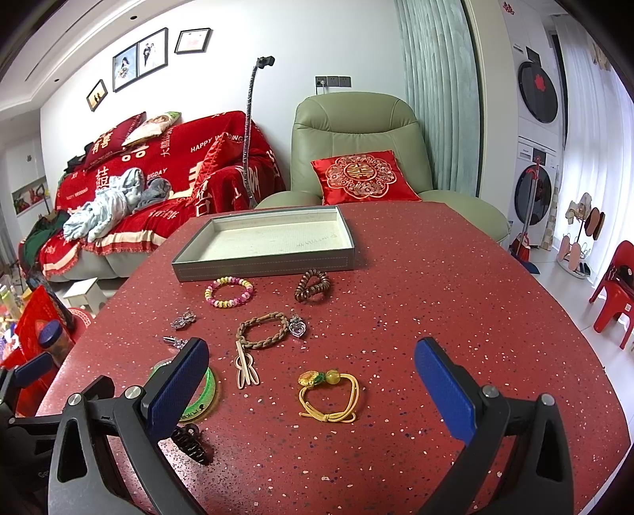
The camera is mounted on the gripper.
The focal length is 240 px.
| point (319, 465) camera distance | 13.9 cm |
| camera-nearest of point (468, 367) and point (328, 298) | point (468, 367) |
| measured distance point (468, 367) to point (224, 366) | 24.9 cm |
| depth of point (477, 364) | 19.4 cm |
